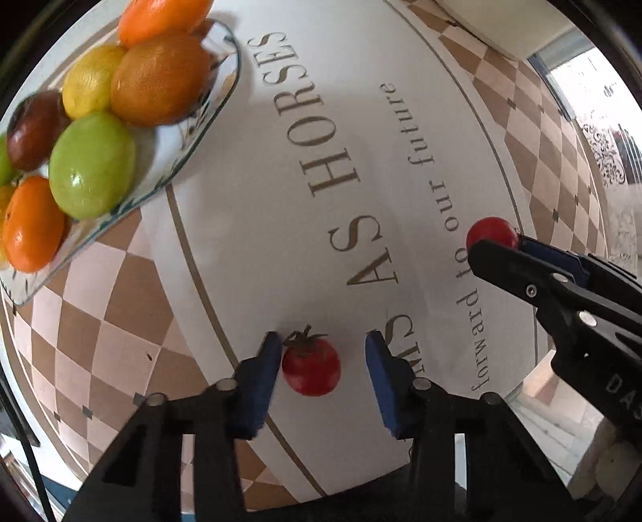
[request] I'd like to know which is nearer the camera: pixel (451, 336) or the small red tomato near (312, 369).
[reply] the small red tomato near (312, 369)
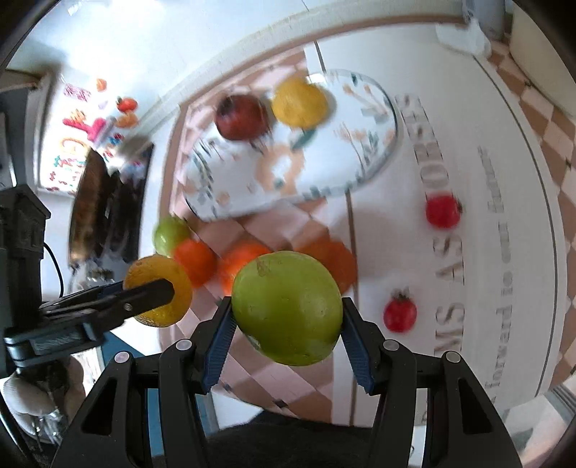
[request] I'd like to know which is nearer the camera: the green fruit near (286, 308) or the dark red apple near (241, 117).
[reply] the green fruit
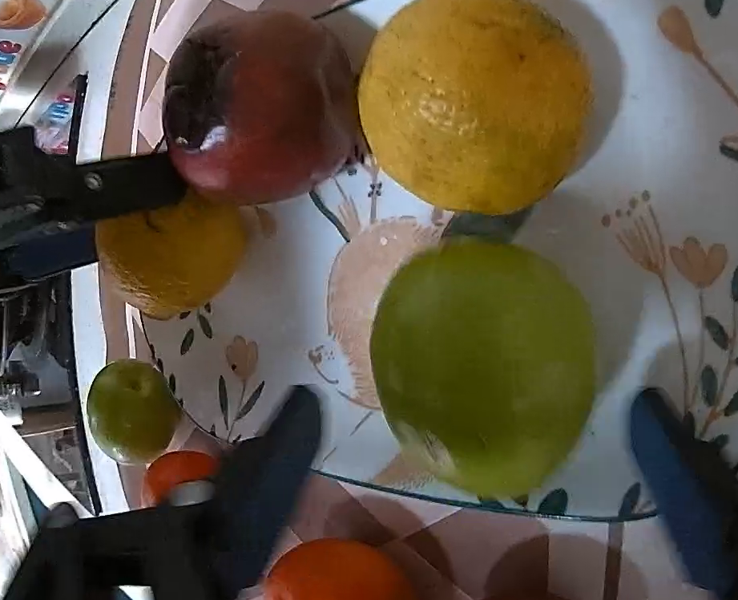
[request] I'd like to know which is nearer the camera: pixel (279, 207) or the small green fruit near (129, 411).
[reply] pixel (279, 207)
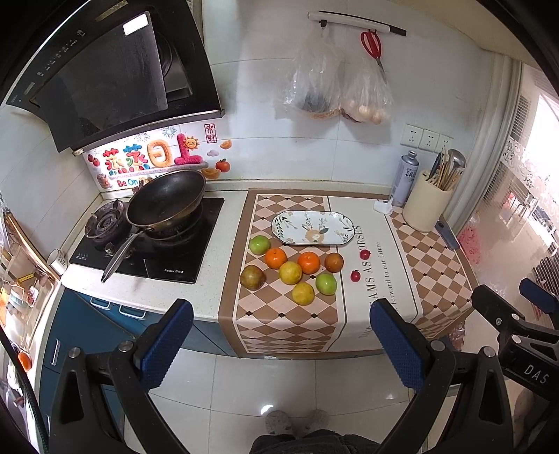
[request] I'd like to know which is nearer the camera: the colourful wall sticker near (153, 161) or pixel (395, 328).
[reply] pixel (395, 328)
